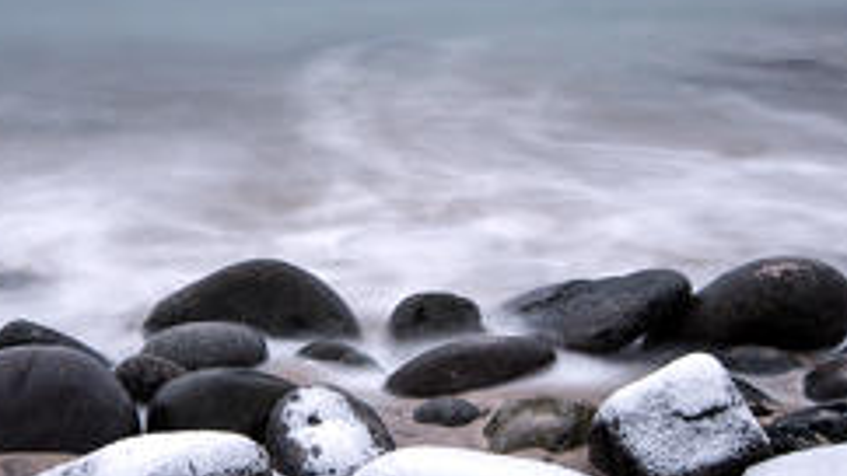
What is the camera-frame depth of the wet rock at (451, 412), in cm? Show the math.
Opposite edges: (412, 412), (482, 412)
Physical size across the view ≈ 27.3 cm
Size in the image = 482 - 412 = 70 px
Focal length ≈ 1110 px
Depth = focal length * physical size / size in the image = 1110 * 27.3 / 70 = 432.9 cm
